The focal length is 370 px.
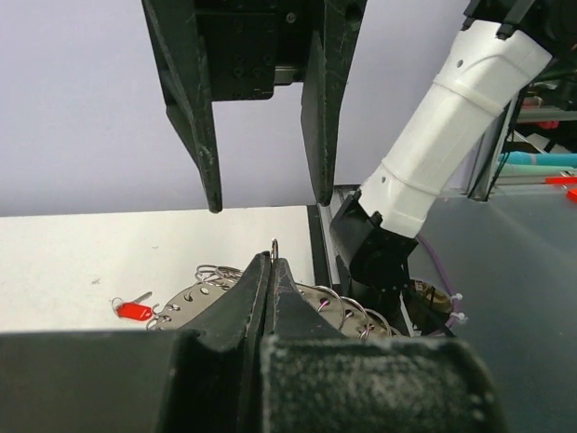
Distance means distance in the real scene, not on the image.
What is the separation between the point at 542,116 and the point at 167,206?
42.41 inches

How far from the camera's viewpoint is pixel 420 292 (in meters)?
0.489

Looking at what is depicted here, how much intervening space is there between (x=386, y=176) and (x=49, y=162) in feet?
2.053

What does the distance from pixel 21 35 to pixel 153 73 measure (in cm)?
19.8

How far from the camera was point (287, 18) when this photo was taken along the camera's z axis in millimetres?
176

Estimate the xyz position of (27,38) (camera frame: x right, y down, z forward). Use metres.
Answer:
(-0.401, -0.273, 0.554)

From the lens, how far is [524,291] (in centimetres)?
48.4

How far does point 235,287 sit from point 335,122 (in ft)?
0.291

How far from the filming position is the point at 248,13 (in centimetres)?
16.8

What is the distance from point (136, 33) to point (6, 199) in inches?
17.33

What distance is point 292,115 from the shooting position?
0.633m

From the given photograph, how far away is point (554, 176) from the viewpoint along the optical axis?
2.373 feet

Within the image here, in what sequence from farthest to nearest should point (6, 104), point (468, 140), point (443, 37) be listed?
1. point (6, 104)
2. point (443, 37)
3. point (468, 140)

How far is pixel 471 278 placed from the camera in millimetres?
507

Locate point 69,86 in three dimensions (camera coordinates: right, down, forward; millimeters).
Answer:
(-361, -215, 595)

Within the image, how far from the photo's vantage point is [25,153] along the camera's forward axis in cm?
65.7

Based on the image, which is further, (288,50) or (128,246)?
(128,246)

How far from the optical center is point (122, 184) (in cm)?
69.7

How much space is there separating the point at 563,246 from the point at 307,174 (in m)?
0.428

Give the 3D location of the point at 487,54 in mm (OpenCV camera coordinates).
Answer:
(155, -127, 287)

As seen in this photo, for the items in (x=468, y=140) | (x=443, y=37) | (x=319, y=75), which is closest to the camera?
(x=319, y=75)

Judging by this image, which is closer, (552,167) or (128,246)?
(128,246)

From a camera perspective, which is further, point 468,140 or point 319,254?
point 319,254
